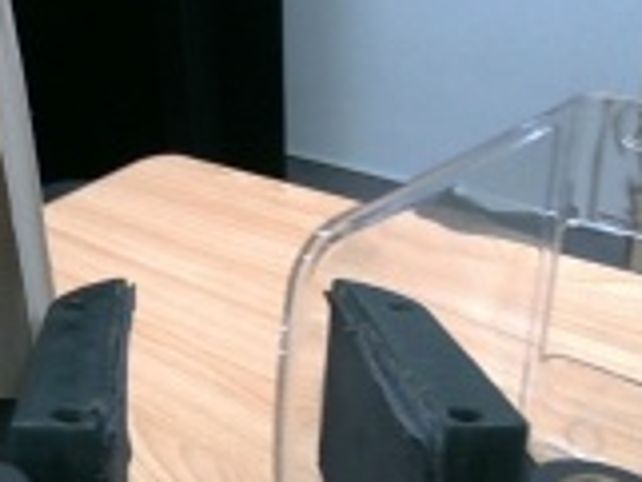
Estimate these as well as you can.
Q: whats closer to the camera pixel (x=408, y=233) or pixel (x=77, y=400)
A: Pixel (x=77, y=400) is nearer.
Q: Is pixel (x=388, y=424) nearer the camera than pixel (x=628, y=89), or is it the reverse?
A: That's pixel (x=388, y=424).
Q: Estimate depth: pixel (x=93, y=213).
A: Around 0.572 m.
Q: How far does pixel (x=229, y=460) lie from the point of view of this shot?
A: Looks like 0.352 m.
